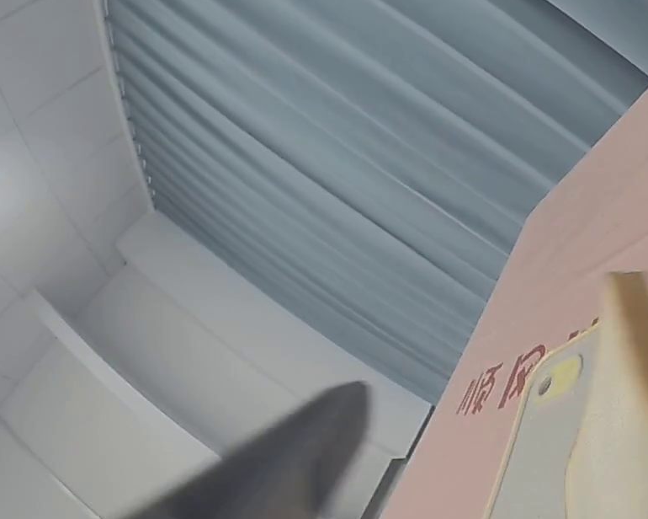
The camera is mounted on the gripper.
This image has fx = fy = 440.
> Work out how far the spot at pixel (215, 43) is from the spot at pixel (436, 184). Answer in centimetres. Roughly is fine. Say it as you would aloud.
one hundred centimetres
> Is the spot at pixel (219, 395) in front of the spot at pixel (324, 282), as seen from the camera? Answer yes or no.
no
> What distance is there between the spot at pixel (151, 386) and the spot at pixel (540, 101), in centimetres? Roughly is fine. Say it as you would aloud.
three hundred forty-eight centimetres
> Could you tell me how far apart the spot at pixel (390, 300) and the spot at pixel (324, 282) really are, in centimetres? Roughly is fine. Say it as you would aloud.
forty-eight centimetres
